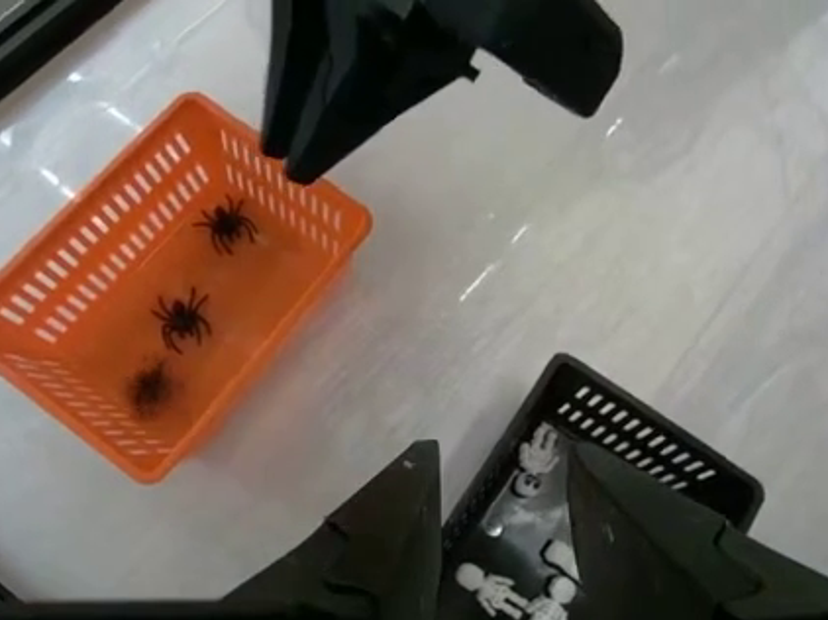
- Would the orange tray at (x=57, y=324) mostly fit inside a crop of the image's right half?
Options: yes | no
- no
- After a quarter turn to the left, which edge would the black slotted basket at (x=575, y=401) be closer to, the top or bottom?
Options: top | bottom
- top
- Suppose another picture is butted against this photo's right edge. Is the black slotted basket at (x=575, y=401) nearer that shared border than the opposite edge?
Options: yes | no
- yes
